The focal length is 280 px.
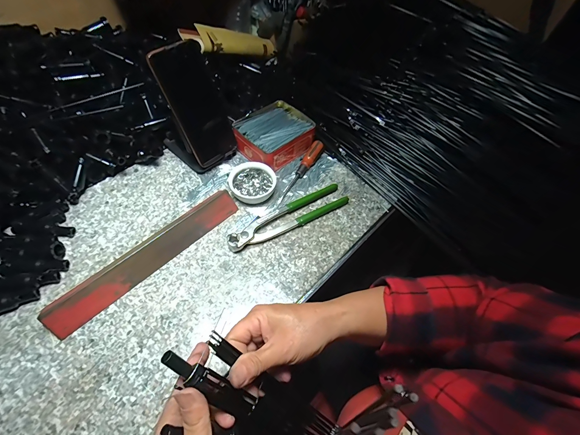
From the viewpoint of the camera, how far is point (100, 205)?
1.390ft

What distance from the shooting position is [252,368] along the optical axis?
24.8cm

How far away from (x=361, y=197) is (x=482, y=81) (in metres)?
0.27

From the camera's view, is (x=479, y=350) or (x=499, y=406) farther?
(x=479, y=350)

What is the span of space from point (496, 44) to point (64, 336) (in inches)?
30.15

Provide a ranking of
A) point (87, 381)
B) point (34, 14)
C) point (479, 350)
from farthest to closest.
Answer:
1. point (34, 14)
2. point (87, 381)
3. point (479, 350)

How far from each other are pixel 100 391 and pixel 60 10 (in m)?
0.59

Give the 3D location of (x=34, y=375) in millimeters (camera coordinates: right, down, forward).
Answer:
(-268, 166, 295)

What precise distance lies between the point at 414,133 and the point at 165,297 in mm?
472

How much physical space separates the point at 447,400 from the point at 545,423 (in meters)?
0.07

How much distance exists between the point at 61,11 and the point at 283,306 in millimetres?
613

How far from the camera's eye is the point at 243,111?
516 millimetres

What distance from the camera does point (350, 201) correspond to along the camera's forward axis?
461mm

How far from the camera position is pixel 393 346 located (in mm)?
310

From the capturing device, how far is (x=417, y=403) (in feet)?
0.82

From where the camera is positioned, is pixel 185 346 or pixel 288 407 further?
pixel 288 407

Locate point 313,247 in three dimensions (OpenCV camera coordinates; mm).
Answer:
(35, 44, 406)

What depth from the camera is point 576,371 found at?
18.0 centimetres

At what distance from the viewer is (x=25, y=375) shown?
29.4 cm

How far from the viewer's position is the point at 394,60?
51.6 centimetres

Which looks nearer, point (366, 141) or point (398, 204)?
point (398, 204)

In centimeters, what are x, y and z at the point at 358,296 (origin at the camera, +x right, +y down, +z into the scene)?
(7.7, 8.9, 31.5)

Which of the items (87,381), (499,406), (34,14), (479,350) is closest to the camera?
(499,406)
